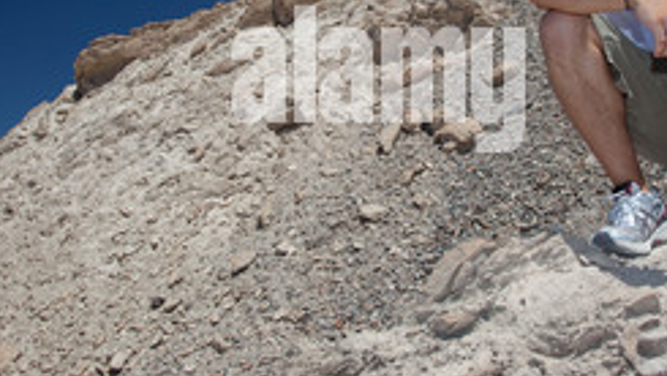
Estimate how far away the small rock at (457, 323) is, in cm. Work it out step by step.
Opposite edges: (429, 327), (480, 317)
True size ~ 25.6 cm
Size in the image = sqrt((480 - 429)**2 + (327 - 317)**2) = 52 px
Focal length ~ 680 px
Distance from the camera = focal length * true size / size in the image = 680 * 25.6 / 52 = 334.8 cm
